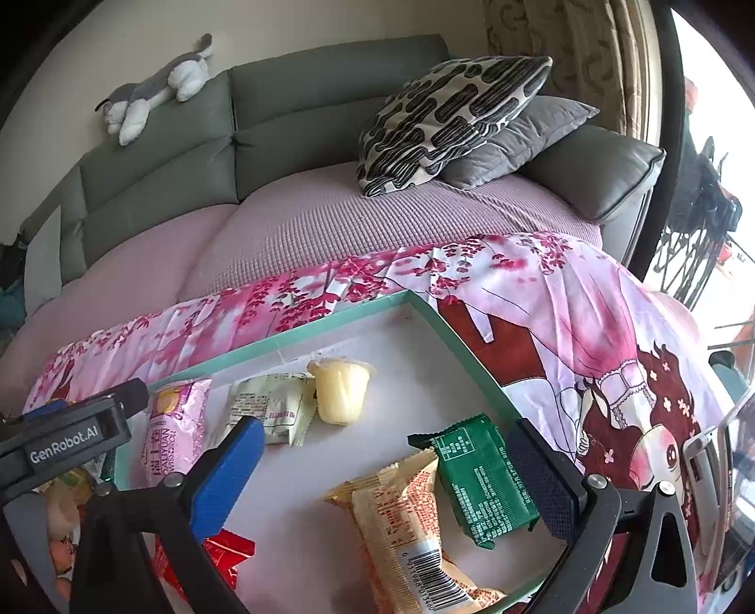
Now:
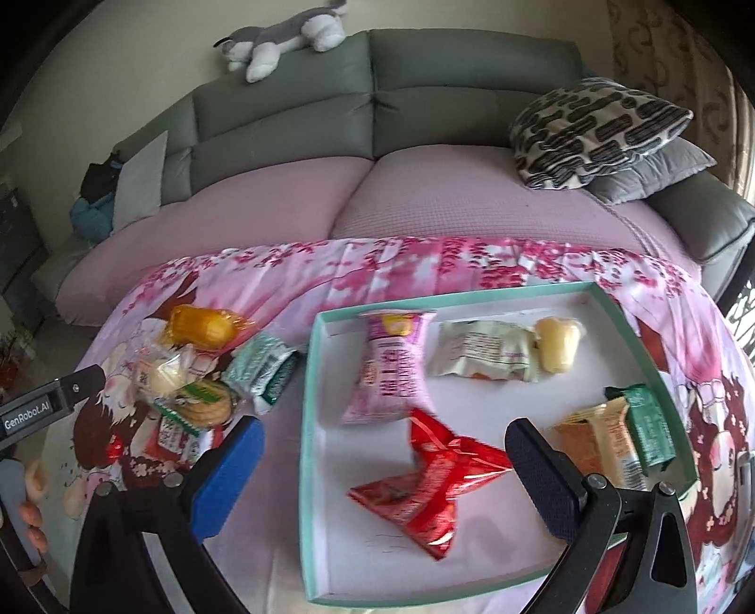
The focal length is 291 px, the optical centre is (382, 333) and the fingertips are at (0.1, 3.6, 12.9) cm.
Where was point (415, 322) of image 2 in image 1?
[184, 395]
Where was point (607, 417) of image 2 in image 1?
[380, 491]
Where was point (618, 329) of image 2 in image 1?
[447, 344]
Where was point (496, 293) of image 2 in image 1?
[280, 338]
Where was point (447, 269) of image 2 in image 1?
[247, 319]
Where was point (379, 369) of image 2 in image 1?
[149, 449]
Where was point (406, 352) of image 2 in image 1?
[167, 430]
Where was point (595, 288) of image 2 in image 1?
[414, 298]
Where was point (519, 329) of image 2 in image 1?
[293, 379]
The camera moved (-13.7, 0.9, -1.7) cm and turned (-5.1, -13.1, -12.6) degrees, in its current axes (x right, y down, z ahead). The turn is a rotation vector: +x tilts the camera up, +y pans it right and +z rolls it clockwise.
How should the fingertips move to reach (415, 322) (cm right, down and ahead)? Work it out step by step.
Same point in image 1: (184, 395)
Lens distortion: too large to triangulate
Depth by eye ~ 22.7 cm
Right of the camera = (x - centre x) * depth / focal length = (415 - 382) * 22.7 / 291 = 2.6 cm
Down from the camera = (y - centre y) * depth / focal length = (322 - 333) * 22.7 / 291 = -0.9 cm
From the fingertips = (right, down, depth) - fingertips = (2.6, -0.9, 22.7) - (0.1, 3.6, 12.9) = (2.5, -4.5, 9.8) cm
Between the fingers? no
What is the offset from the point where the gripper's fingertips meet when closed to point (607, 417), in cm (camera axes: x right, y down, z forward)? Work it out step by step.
Same point in image 1: (380, 491)
Lens distortion: too large to triangulate
Depth by eye ~ 14.6 cm
Right of the camera ~ 15.0 cm
Down from the camera ~ 5.6 cm
From the fingertips = (right, down, depth) - fingertips = (15.0, 5.6, 14.6) - (0.1, 3.6, 12.9) = (14.9, 2.0, 1.7) cm
Between the fingers? no
